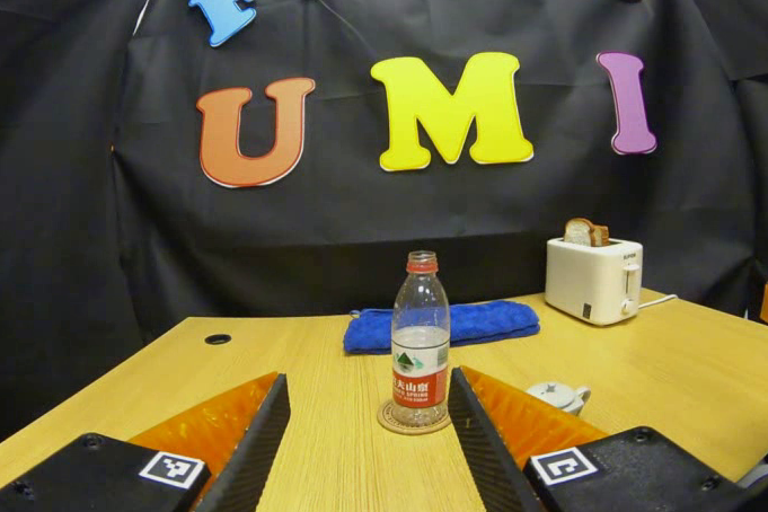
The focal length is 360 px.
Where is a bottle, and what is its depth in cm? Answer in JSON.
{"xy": [418, 312], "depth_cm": 31.6}
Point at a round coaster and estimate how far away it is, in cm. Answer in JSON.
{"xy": [394, 425], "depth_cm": 32.3}
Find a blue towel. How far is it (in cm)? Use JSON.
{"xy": [494, 320], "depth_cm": 55.7}
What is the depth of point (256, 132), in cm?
74.5
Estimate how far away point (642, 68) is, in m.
0.65
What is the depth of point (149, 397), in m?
0.37
